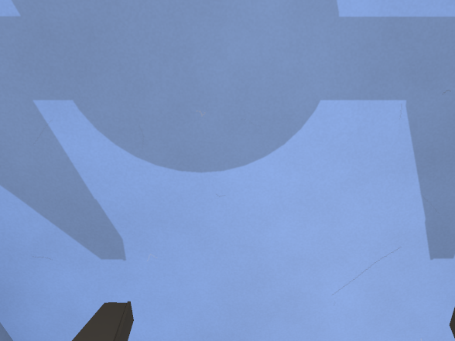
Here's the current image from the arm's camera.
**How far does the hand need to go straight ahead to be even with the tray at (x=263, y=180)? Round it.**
2 cm

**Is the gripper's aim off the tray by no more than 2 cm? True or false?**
False

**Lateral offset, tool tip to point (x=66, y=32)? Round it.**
6 cm to the left

